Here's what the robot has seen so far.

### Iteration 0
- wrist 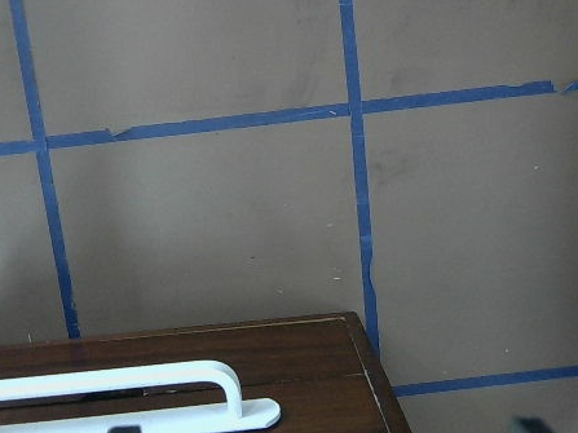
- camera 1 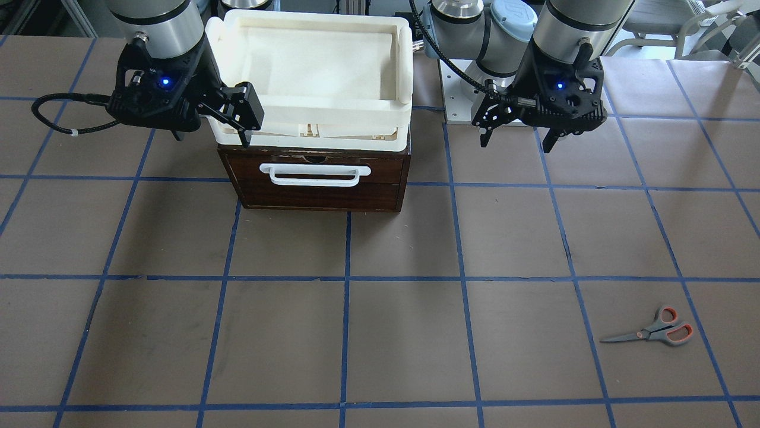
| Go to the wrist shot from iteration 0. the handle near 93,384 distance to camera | 323 millimeters |

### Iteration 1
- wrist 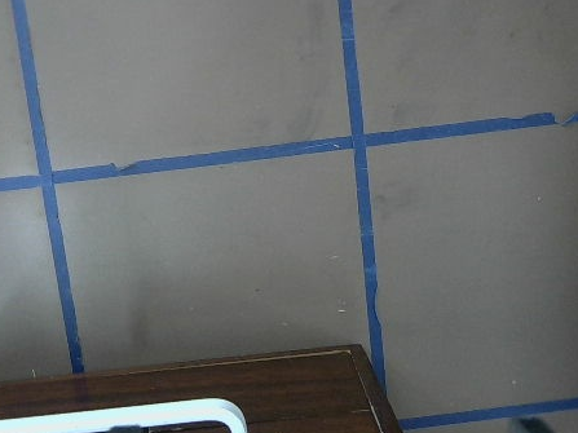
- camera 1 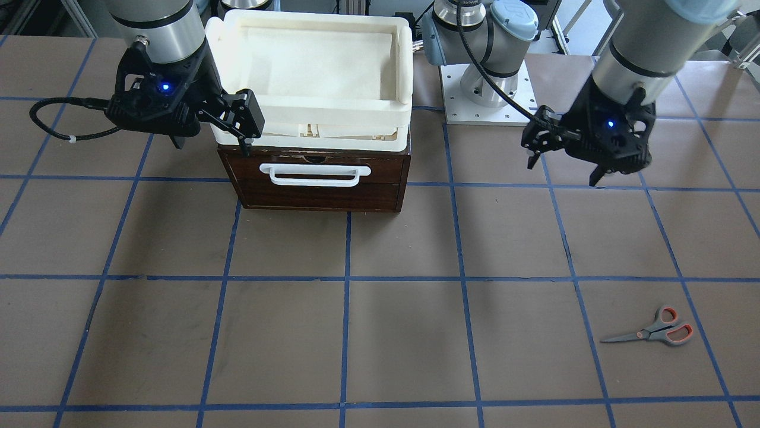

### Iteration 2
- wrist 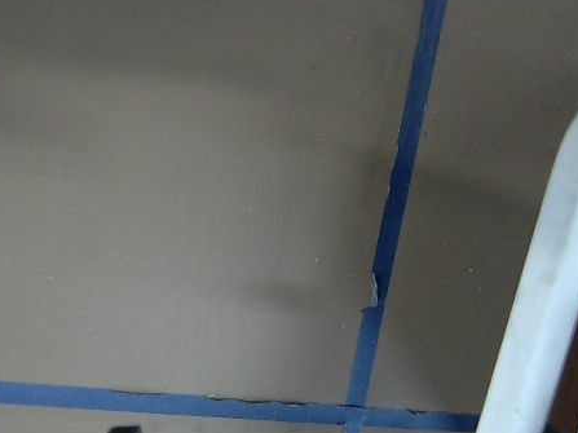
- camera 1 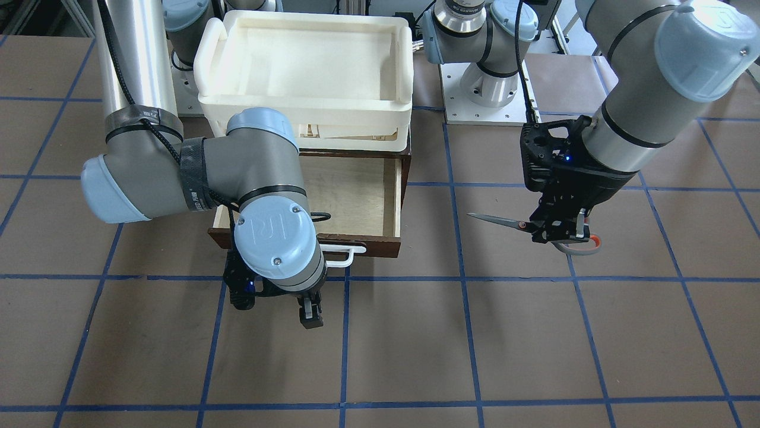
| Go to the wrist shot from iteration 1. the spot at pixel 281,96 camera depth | 458 millimeters |
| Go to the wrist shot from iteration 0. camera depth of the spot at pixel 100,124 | 456 millimeters |
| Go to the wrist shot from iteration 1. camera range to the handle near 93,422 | 325 millimeters |
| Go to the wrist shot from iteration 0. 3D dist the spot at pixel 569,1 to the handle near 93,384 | 425 millimeters |
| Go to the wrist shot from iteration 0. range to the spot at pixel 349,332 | 448 millimeters |
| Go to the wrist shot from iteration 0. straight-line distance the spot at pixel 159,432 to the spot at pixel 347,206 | 228 millimeters |
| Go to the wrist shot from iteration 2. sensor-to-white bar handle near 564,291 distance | 137 millimeters |
